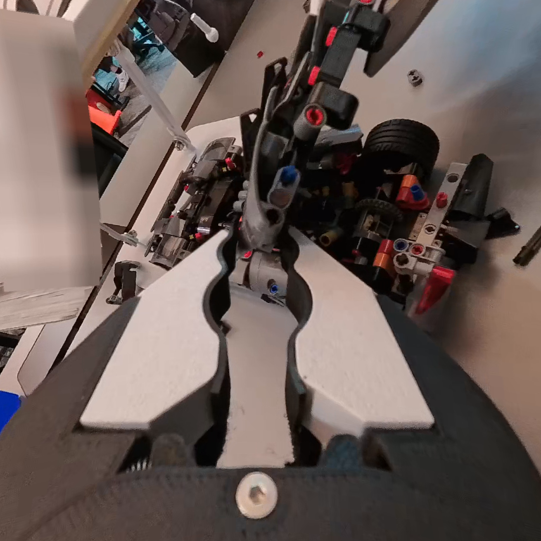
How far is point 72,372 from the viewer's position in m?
0.07

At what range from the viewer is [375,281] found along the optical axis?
174 mm

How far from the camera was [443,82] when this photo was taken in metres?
0.24

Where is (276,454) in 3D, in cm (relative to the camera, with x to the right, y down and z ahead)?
(0.3, 10.9, 20.1)

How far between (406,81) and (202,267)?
250 mm

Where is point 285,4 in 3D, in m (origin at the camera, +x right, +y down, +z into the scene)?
(0.020, -0.365, 0.448)

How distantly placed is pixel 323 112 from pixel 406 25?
0.08 metres

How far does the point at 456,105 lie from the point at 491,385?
0.18m

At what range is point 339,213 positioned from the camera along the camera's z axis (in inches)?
8.12

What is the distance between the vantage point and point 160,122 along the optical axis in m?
0.55

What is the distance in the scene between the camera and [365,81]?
289mm

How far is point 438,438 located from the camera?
2.44 inches

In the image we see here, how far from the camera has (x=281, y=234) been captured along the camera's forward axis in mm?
126

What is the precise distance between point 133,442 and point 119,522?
15 mm

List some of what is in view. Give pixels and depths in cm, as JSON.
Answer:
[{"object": "short black axle pin", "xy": [533, 242], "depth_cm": 16.3}]
